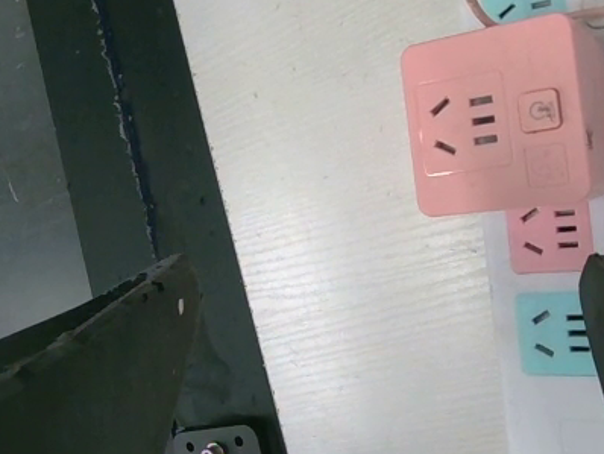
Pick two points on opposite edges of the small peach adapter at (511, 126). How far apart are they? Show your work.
Physical span ≈ 5.7 cm
Edge pixels: (499, 25), (521, 206)
Apparent span = √((521 - 499)² + (206 - 25)²) = 182 px
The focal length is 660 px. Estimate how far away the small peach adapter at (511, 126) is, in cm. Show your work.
Depth = focal length · physical span / apparent span = 660 · 5.7 / 182 = 20.7 cm
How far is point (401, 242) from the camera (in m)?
0.32
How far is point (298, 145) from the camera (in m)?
0.35
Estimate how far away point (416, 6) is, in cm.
31.1
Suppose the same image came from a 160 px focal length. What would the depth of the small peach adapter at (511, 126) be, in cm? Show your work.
Depth = focal length · physical span / apparent span = 160 · 5.7 / 182 = 5.0 cm
